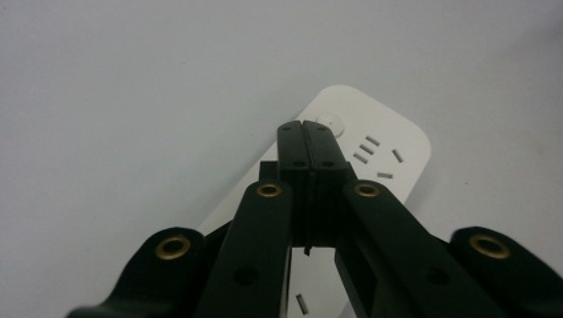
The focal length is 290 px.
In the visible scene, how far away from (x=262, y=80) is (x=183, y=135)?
2.64 inches

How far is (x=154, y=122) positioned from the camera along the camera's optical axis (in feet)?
0.596

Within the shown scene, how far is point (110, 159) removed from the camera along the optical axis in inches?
6.63

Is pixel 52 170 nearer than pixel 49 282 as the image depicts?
No

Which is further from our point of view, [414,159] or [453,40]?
[453,40]

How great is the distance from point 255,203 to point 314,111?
9.2 cm

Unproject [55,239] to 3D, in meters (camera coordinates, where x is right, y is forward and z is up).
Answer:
(-0.116, 0.146, -0.042)

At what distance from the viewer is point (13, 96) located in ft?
0.609

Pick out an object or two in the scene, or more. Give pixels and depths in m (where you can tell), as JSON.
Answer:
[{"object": "round button", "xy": [329, 121]}, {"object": "power strip", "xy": [388, 155], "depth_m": 0.144}]

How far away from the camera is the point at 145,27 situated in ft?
0.726

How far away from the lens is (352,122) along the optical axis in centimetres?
15.1

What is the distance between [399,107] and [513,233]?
0.099m

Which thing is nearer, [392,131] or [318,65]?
[392,131]

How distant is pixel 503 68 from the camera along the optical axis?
0.725 feet

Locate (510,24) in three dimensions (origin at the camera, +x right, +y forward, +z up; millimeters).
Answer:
(198, 245, 116)

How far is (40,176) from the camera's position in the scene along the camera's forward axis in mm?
161

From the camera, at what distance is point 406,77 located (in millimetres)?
211

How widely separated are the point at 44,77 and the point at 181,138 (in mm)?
109
